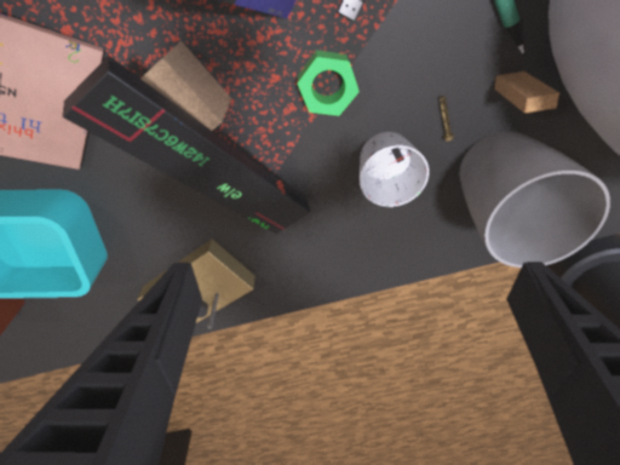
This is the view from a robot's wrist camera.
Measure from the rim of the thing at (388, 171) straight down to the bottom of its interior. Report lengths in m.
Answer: 0.035
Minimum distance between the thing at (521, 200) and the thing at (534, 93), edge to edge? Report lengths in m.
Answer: 0.029
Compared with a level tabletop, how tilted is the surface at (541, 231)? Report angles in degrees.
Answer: 85
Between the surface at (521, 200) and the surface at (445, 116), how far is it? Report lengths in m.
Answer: 0.108
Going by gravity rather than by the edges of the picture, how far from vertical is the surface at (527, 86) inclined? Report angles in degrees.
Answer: 0
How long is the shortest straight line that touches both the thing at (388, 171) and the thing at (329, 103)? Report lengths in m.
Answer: 0.037
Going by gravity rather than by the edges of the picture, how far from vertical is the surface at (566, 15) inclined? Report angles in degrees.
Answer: 11
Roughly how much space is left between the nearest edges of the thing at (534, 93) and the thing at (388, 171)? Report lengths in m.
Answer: 0.070
